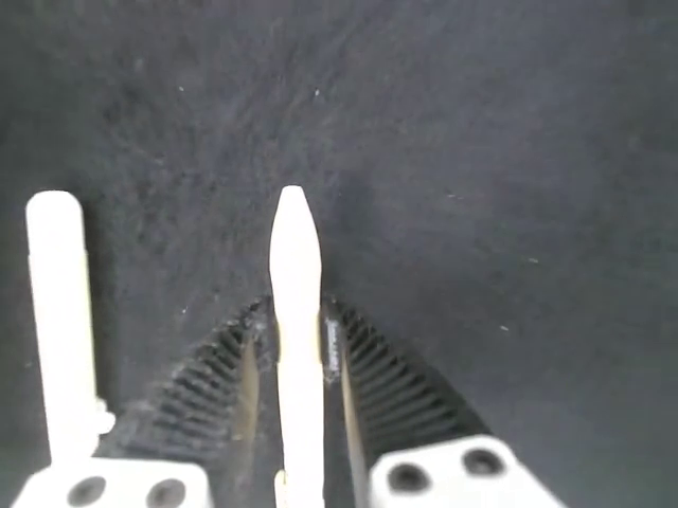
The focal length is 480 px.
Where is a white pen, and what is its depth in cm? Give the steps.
Pixel: (298, 255)
Endpoints: (279, 347), (320, 346)
Apparent size = sqrt((320 - 279)**2 + (347 - 346)**2) = 41 px
True size ~ 1.1 cm
Depth = focal length * true size / apparent size = 480 * 1.1 / 41 = 12.9 cm
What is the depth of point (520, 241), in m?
0.132
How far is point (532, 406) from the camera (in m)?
0.148
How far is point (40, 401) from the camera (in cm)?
14.1
